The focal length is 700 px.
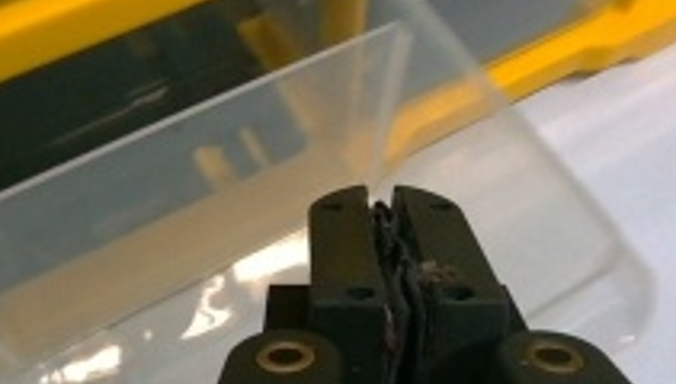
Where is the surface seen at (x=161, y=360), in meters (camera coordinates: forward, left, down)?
(0.200, 0.052, 0.049)

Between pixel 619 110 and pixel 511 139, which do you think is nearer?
pixel 511 139

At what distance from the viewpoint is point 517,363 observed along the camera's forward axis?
0.071 m

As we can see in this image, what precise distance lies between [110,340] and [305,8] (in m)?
0.112

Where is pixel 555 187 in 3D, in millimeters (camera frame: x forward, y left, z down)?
(130, -40, -1)

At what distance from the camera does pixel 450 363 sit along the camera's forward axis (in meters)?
0.078

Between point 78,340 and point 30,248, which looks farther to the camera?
point 78,340

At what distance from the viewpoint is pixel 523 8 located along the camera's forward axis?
22.2cm

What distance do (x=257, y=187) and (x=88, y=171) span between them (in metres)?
0.052

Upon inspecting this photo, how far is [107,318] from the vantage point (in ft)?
0.620

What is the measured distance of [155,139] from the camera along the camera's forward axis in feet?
0.442

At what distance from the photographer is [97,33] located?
0.433 ft

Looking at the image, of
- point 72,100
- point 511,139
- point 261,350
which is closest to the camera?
point 261,350

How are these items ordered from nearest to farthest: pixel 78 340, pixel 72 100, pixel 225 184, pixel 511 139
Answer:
1. pixel 511 139
2. pixel 225 184
3. pixel 78 340
4. pixel 72 100

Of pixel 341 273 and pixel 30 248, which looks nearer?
pixel 341 273

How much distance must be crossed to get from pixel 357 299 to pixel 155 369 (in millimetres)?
136

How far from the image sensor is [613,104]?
0.268m

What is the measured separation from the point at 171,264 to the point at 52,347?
0.041 meters

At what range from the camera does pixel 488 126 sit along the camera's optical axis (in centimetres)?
14.3

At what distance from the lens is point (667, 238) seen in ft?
0.787

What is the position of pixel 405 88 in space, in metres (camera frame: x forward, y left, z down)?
(0.168, -0.016, -0.025)

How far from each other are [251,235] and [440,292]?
0.398 ft
